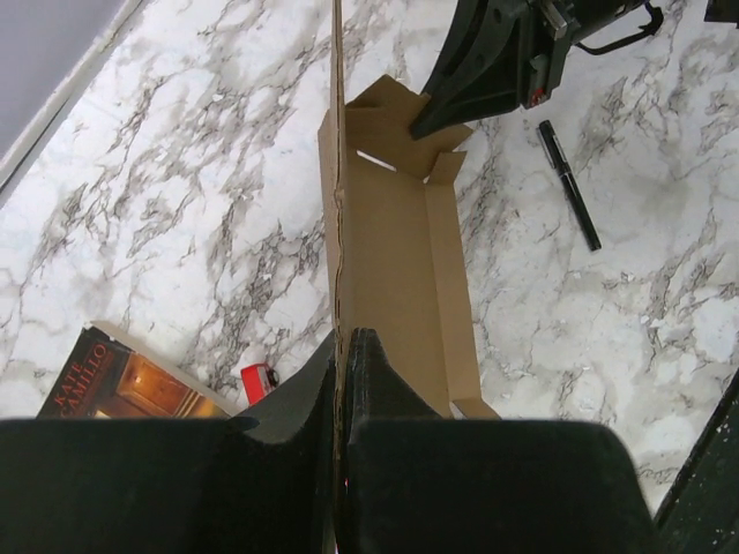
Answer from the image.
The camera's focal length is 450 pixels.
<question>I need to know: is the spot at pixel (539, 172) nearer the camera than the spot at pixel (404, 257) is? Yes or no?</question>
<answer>no</answer>
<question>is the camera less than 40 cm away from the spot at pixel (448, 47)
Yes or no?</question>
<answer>yes</answer>
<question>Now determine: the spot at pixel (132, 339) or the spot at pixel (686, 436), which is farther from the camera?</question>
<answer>the spot at pixel (132, 339)</answer>
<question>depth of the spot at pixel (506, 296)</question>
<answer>41.2 cm</answer>
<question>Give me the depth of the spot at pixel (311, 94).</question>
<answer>46.7 cm</answer>
